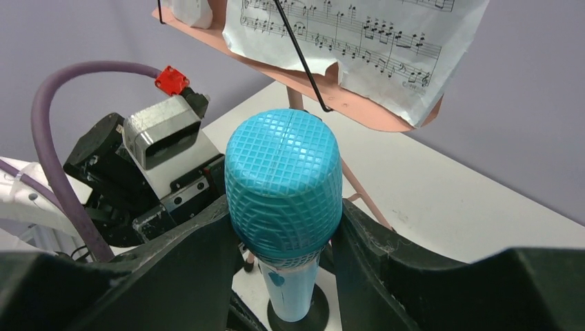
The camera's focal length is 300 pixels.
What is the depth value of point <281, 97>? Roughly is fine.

Close to 37 inches.

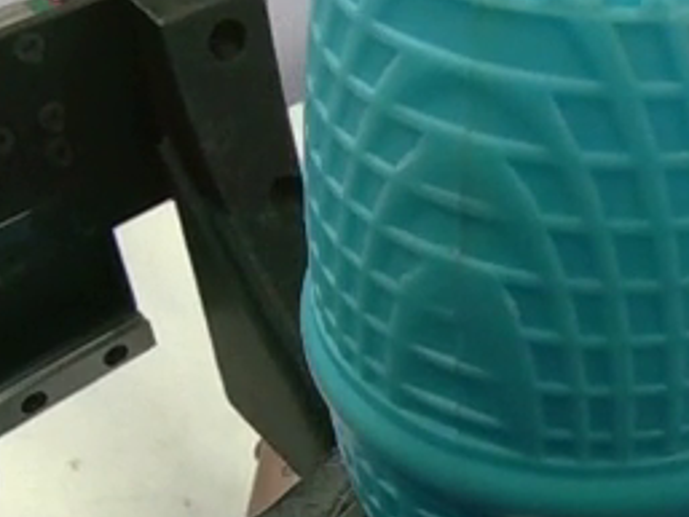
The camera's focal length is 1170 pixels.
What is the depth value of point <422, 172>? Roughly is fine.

Close to 3 inches.

